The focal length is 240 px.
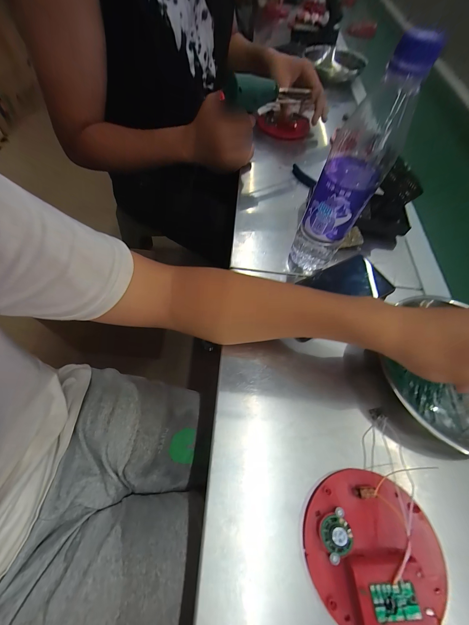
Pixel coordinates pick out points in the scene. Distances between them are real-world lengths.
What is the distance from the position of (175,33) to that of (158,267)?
1.618ft

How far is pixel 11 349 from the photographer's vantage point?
0.738ft

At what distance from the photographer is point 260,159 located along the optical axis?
570mm

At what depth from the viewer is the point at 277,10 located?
1233mm

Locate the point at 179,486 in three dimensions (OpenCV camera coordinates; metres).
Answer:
(-0.092, 0.288, 0.363)

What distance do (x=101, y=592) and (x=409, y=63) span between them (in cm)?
58.2

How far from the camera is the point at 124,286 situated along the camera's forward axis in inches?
8.86

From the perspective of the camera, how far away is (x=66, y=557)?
0.250 metres

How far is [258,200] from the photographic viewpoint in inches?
24.24

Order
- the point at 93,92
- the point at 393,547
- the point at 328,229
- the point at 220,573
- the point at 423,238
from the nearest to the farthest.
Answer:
the point at 220,573, the point at 393,547, the point at 328,229, the point at 423,238, the point at 93,92

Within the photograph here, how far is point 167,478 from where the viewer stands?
13.94 inches

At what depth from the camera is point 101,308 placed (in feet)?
0.722

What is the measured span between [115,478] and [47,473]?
8.8cm

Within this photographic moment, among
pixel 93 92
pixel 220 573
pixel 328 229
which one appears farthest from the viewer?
pixel 93 92

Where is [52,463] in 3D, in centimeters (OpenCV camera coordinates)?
(-24.4, 20.3, 28.8)

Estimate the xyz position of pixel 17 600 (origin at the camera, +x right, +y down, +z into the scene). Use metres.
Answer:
(-0.234, 0.311, 0.220)

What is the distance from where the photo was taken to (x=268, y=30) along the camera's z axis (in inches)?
46.80

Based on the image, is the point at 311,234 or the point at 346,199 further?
the point at 311,234

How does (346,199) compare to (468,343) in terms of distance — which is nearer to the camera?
(468,343)

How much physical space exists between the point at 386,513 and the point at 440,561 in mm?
50

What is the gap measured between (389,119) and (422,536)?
1.277 ft

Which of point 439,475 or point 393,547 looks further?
point 439,475

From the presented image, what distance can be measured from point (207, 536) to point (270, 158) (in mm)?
690
